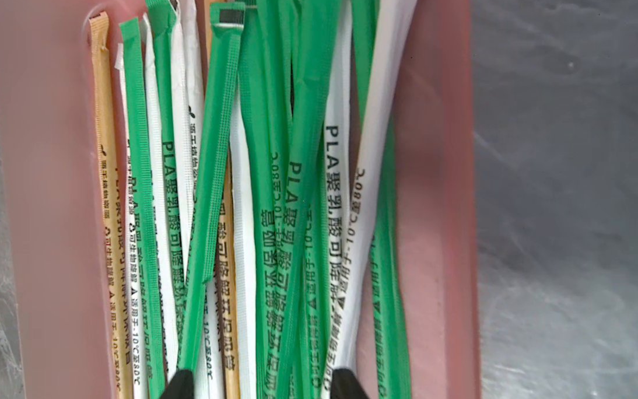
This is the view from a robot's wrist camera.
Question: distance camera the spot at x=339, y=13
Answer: 13.3 cm

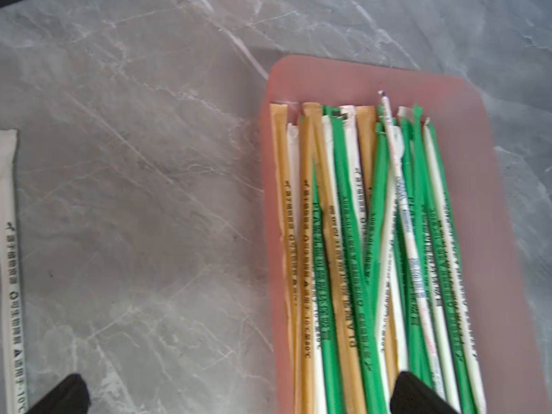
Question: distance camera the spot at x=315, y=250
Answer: 22.9 cm

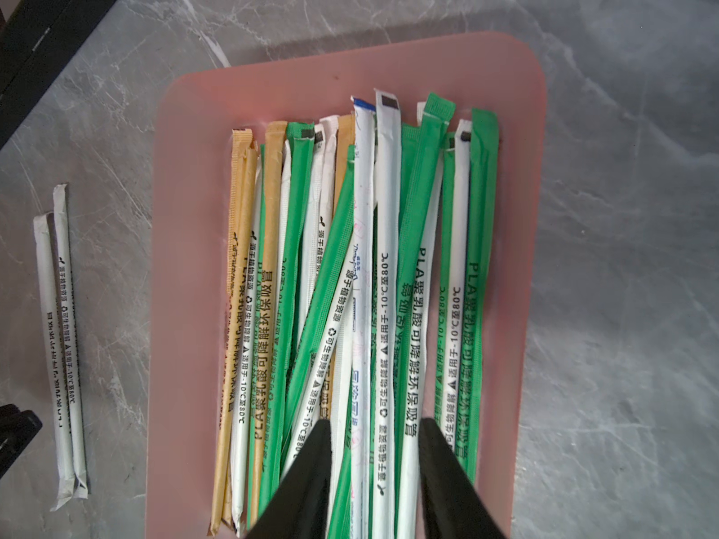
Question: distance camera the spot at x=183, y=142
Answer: 17.8 cm

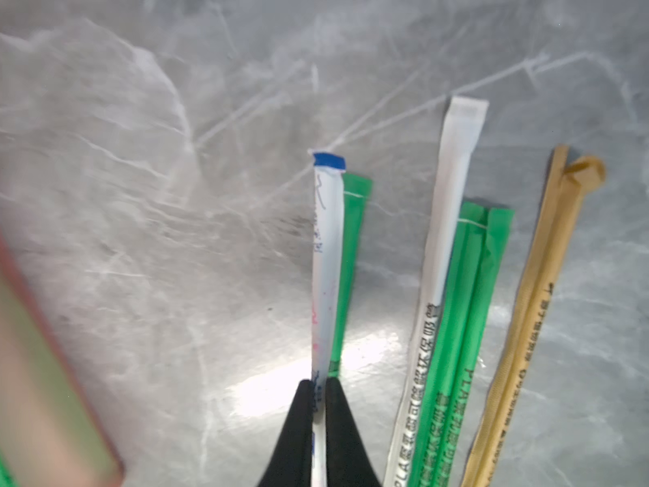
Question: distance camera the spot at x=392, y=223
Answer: 12.5 cm

